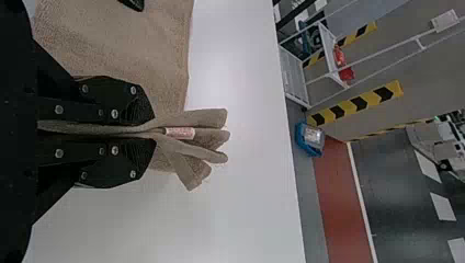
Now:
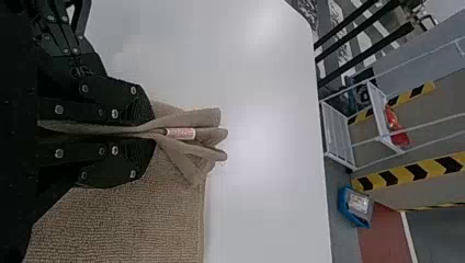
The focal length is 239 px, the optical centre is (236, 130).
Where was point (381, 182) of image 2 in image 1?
[331, 116]
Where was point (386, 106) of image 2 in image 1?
[335, 46]
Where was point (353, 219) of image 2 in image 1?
[308, 150]
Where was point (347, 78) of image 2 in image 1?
[300, 23]
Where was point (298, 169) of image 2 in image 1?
[260, 64]
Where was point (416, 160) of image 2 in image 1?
[358, 93]
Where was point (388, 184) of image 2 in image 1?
[337, 117]
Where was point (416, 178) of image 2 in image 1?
[358, 108]
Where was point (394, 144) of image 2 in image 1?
[341, 79]
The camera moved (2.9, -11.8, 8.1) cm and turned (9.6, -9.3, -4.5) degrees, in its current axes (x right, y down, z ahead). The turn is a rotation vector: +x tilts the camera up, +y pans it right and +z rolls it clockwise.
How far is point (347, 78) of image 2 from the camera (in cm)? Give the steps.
Same point in image 1: (300, 23)
Lens distortion: small
Corrected for the turn = (300, 23) rotated by (-9.6, 9.3, 4.5) degrees = (346, 70)
Parallax in y = 70 - 78 = -8 px, too small to triangulate
Estimated depth ≈ 254.0 cm
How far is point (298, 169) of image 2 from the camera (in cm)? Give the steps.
Same point in image 1: (260, 64)
Lens distortion: small
Corrected for the turn = (260, 64) rotated by (-9.6, 9.3, 4.5) degrees = (302, 108)
Parallax in y = 108 - 169 = -61 px
Pixels from centre = 108 - 130 = -22 px
Depth = (focal length · move down - pixels from centre · move ahead) / parallax = (239 · (-11.8) - (-22) · 8.1) / (-61) = (-2820.2 - (-178.2)) / (-61) = -2642 / (-61) = 43.3 cm
